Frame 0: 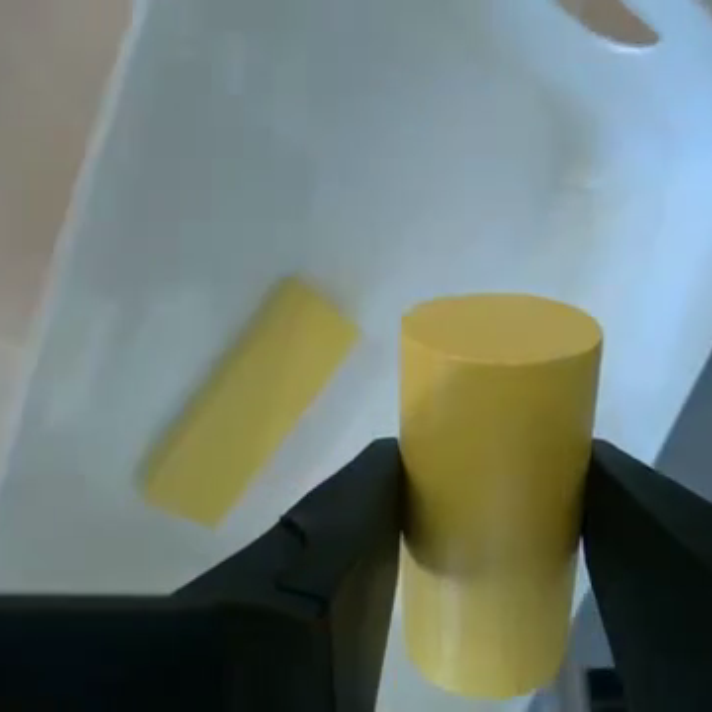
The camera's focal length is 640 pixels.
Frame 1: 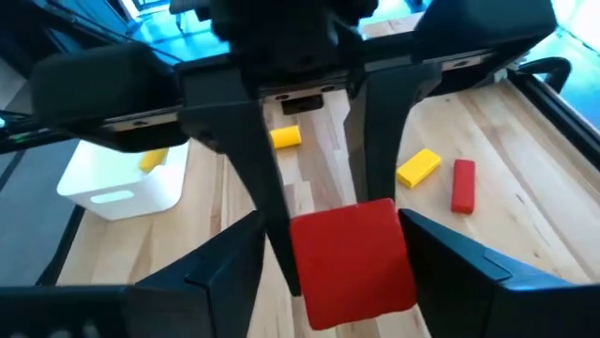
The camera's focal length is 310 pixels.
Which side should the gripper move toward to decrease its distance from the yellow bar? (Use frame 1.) right
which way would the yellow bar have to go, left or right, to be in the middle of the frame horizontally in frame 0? right
